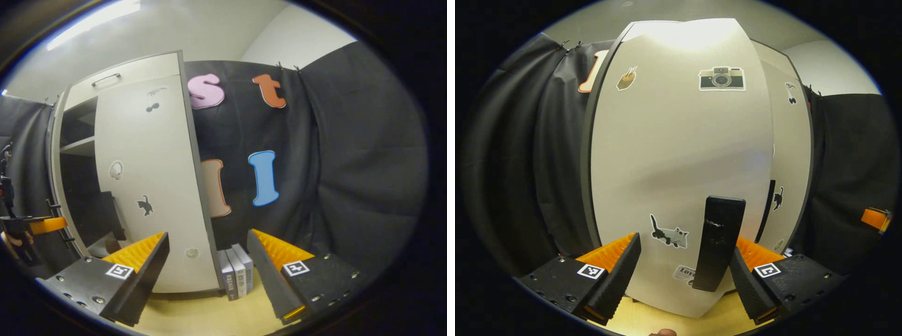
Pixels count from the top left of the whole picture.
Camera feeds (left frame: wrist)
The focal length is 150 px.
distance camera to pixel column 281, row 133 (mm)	748
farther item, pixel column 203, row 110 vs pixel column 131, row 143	pixel column 203, row 110
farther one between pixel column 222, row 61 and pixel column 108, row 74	pixel column 222, row 61
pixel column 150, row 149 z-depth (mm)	336
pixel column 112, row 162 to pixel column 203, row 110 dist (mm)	511
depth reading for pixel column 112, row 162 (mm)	315
